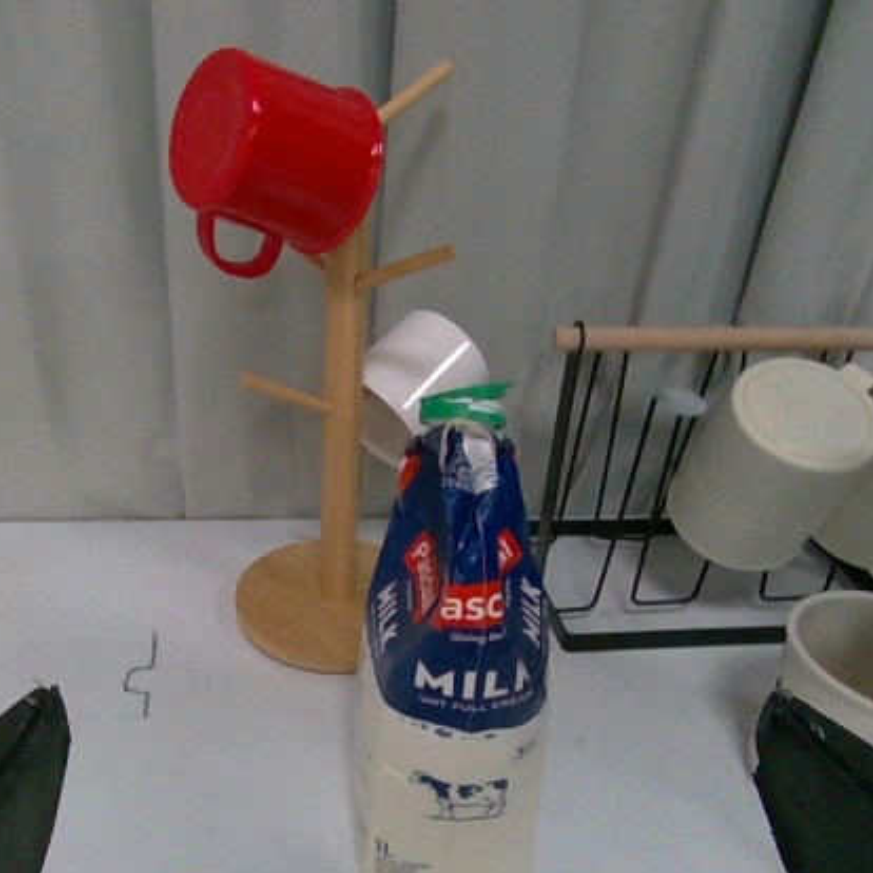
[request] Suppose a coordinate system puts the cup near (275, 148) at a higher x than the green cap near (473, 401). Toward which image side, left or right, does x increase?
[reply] left
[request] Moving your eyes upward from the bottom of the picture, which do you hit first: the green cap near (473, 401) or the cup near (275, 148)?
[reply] the green cap
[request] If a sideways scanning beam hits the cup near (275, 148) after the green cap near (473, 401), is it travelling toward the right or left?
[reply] left
